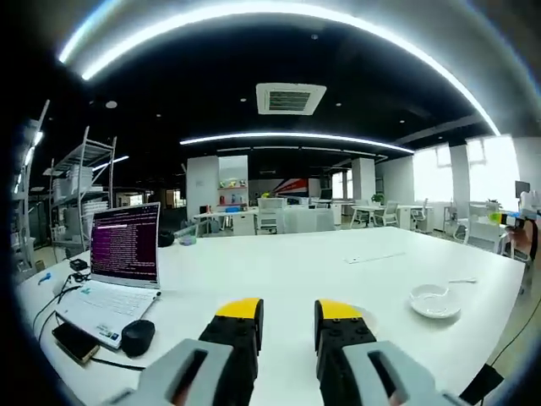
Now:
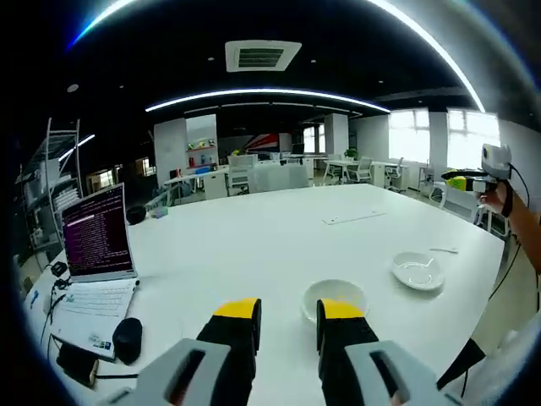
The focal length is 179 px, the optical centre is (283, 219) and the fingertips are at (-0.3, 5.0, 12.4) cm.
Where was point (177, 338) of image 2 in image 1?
[180, 339]
